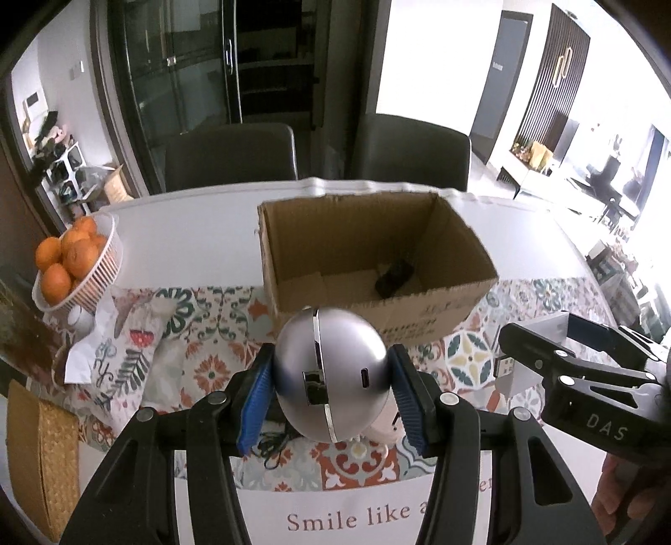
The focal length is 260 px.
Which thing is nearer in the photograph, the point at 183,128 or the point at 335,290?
the point at 335,290

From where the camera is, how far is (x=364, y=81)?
1.032 metres

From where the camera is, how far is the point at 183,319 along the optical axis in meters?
0.348

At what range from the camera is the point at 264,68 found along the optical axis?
81.48 inches

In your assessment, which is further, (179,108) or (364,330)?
(179,108)

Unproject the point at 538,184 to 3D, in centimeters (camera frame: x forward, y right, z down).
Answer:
(184.5, 209.3, -102.1)

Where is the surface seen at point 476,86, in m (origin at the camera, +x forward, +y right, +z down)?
(0.941, 0.799, -1.100)

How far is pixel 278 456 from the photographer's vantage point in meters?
0.254

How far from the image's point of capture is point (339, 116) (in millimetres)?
1320

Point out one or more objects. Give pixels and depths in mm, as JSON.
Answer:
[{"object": "silver ball", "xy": [329, 373], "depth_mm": 95}, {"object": "cardboard box", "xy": [420, 323], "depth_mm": 264}, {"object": "white block", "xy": [520, 373], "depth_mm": 122}, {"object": "white table", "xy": [189, 235], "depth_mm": 451}]

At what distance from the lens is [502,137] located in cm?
203.8

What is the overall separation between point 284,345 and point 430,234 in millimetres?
314

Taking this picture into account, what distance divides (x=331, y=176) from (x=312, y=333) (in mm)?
1765

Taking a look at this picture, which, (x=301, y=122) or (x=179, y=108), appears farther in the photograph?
(x=301, y=122)

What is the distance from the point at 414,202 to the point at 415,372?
0.898ft

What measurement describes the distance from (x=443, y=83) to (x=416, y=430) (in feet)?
5.015

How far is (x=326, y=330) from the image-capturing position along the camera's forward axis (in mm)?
100

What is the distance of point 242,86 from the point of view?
2.214 meters
